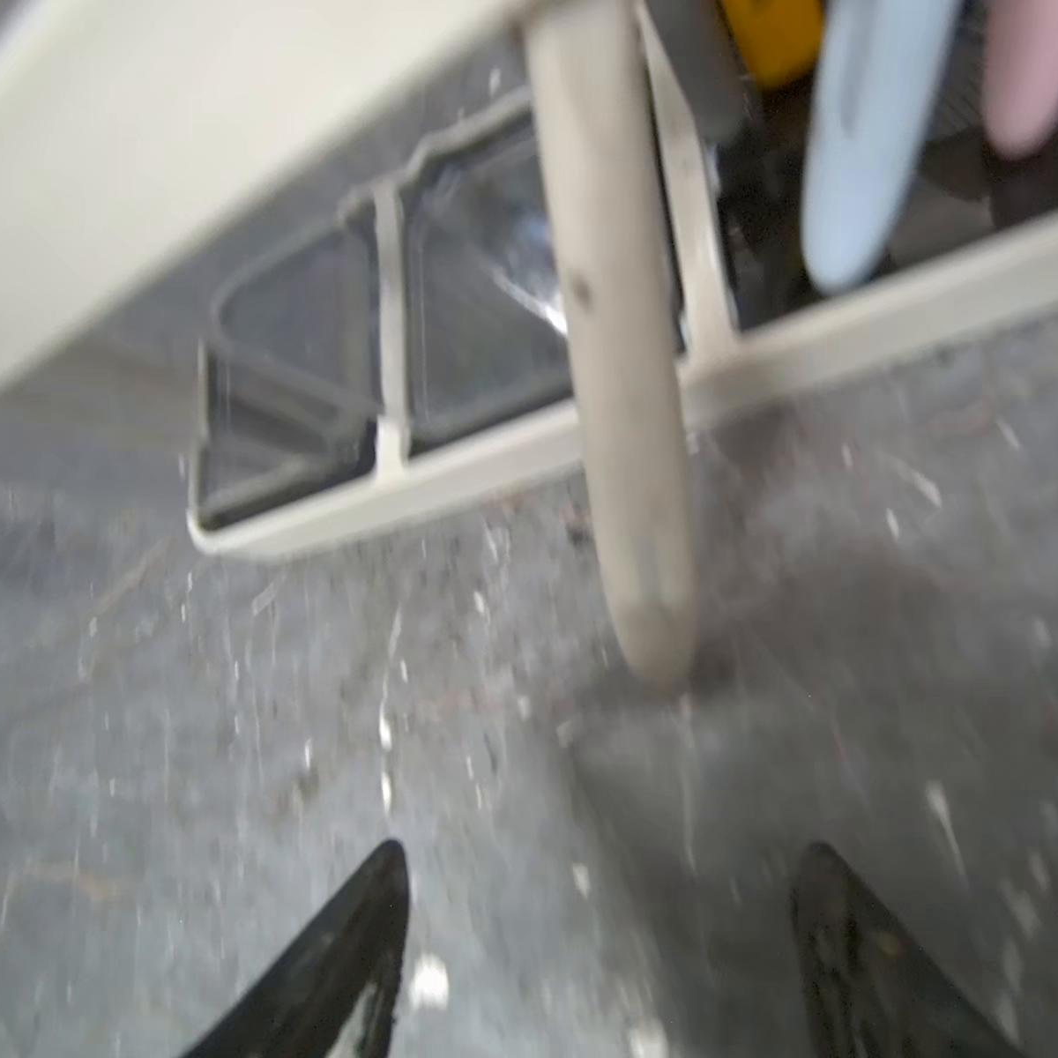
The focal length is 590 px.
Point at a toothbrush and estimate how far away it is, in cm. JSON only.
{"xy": [887, 38], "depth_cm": 7.2}
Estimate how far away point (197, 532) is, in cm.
16.6
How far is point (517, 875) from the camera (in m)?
0.123
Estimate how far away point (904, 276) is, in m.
0.092
